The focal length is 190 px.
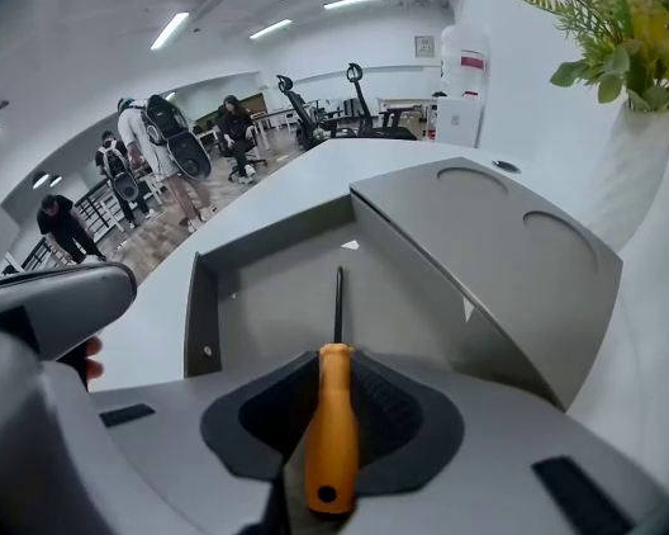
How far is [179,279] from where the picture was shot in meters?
0.21

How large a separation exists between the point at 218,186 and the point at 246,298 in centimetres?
327.6

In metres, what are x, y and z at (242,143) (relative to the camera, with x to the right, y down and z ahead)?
(-1.292, -1.720, 2.238)

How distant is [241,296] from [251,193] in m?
0.24

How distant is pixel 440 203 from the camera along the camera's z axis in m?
0.15

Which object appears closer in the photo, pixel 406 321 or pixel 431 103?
pixel 406 321

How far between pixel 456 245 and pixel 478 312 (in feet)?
0.16

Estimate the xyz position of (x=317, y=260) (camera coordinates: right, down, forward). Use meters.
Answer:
(-0.017, -0.007, 0.188)

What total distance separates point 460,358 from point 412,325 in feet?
0.13

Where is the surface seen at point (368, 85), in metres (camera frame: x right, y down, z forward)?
(0.782, -4.218, 3.367)

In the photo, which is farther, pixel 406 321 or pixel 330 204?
pixel 330 204

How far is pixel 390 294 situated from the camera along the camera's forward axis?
150 mm

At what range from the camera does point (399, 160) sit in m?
0.34

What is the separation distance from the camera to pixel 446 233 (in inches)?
4.96

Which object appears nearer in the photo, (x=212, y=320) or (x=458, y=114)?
(x=212, y=320)

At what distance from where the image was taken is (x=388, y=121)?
178.5 cm

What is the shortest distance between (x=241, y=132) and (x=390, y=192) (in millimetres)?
3015

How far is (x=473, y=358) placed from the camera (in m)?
0.10

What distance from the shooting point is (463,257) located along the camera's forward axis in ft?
0.36

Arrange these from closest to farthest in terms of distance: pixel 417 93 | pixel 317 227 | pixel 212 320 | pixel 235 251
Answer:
pixel 212 320 → pixel 235 251 → pixel 317 227 → pixel 417 93

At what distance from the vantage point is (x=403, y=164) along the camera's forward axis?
1.078ft

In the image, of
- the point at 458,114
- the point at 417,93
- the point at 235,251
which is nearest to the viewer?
the point at 235,251

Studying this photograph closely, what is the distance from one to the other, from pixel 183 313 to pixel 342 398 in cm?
18.4
